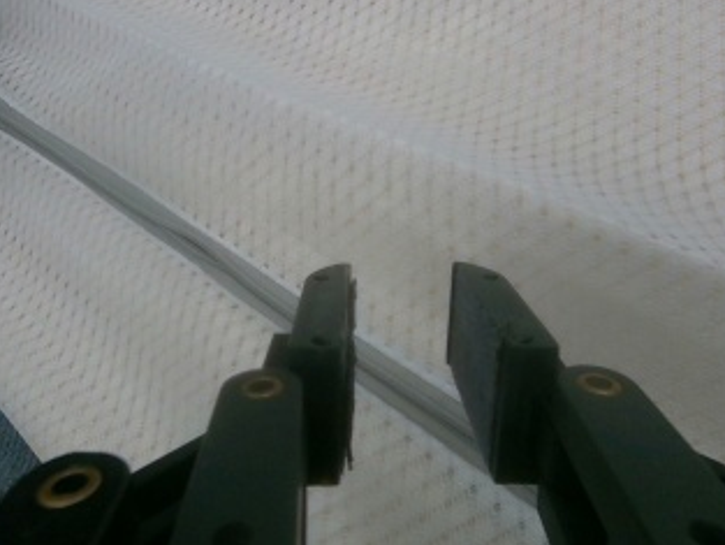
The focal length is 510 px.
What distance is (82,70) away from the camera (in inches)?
9.44

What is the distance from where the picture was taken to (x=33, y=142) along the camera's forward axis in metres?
0.231

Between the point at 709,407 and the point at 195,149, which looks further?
the point at 195,149

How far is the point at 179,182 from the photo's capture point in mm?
207

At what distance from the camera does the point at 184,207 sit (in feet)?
0.668

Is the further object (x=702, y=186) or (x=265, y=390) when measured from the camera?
(x=702, y=186)

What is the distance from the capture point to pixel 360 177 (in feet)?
0.594

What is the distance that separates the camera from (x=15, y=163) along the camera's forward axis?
22.9 centimetres

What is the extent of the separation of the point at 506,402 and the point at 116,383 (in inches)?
6.29

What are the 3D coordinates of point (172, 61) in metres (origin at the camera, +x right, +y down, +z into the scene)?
(-0.085, -0.094, 0.222)

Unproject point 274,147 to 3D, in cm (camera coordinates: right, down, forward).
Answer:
(-3.4, -4.8, 19.4)

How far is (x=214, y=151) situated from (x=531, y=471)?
0.562ft

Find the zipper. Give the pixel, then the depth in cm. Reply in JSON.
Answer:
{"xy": [144, 219], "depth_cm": 20.4}

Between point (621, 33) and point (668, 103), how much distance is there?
0.032 metres

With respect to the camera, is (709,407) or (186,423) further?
(186,423)

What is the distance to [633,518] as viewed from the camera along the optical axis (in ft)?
0.161

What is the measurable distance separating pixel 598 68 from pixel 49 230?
0.229 meters

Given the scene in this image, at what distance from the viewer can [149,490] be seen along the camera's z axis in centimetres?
6.0
